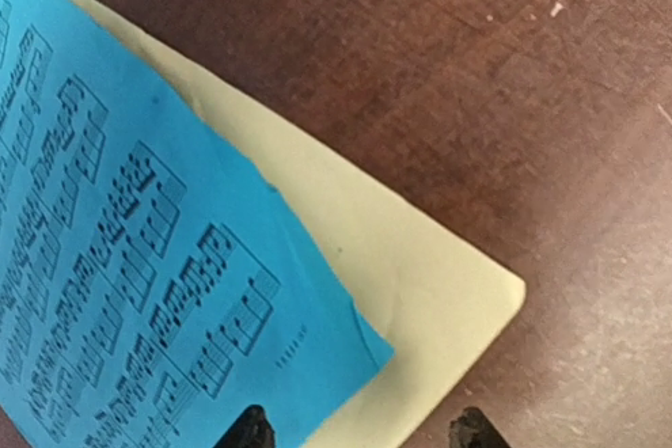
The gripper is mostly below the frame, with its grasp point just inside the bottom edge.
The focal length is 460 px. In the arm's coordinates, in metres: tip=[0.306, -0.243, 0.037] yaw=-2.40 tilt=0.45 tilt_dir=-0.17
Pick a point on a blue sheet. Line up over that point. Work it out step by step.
Blue sheet: at (117, 270)
Going straight down, the gripper lands at: (389, 377)
Error right in the picture ~ -0.095 m
Error up in the picture ~ 0.022 m
Picture right, in the arm's axes = (cos(yaw), sin(yaw)) = (cos(-2.40), sin(-2.40)) = (-0.737, -0.675)
Picture up, in the arm's axes = (-sin(yaw), cos(yaw)) = (0.675, -0.737)
Move = error right * picture right + error up * picture up = -0.095 * (-0.737, -0.675) + 0.022 * (0.675, -0.737) = (0.085, 0.048) m
New position = tip + move = (0.306, -0.243) + (0.085, 0.048) = (0.391, -0.195) m
Distance to move = sqrt(0.085**2 + 0.048**2) = 0.098 m
Lined up before moving (within 0.02 m)? 0.098 >= 0.02, so no
